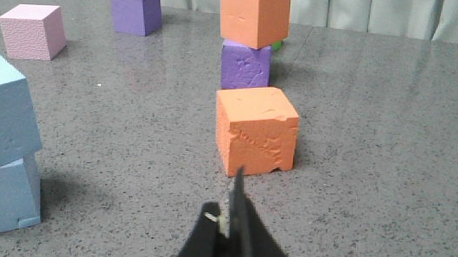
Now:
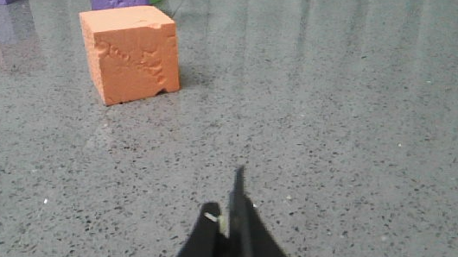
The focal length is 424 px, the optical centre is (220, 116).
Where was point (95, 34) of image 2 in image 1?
[231, 123]
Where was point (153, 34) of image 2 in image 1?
[278, 125]
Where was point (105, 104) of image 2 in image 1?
[227, 175]
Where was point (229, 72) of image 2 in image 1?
[339, 154]
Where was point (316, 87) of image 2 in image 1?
[424, 191]
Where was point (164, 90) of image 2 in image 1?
[278, 169]
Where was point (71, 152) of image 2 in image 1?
hidden
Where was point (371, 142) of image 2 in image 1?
out of view
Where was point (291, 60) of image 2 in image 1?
[402, 150]
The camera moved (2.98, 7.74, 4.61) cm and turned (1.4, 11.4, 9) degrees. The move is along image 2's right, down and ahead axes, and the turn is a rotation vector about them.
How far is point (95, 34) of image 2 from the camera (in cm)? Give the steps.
In image 1: (231, 123)
Lens distortion: small
Corrected for the turn = (231, 123) rotated by (-1.4, -11.4, -9) degrees = (148, 138)
Disparity in y = 138 - 34 = 104 px
Pixels from centre = 138 - 116 = 22 px
Depth = (focal length * move down - pixels from centre * move ahead) / disparity = (424 * 7.74 - 22 * 4.61) / 104 = (3281.76 - 101.42) / 104 = 3180.34 / 104 = 30.6 cm
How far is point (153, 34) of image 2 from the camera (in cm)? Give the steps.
In image 1: (278, 125)
Lens distortion: small
Corrected for the turn = (278, 125) rotated by (-1.4, -11.4, -9) degrees = (195, 133)
Disparity in y = 133 - 34 = 99 px
Pixels from centre = 133 - 116 = 17 px
Depth = (focal length * move down - pixels from centre * move ahead) / disparity = (424 * 7.74 - 17 * 4.61) / 99 = (3281.76 - 78.37) / 99 = 3203.39 / 99 = 32.4 cm
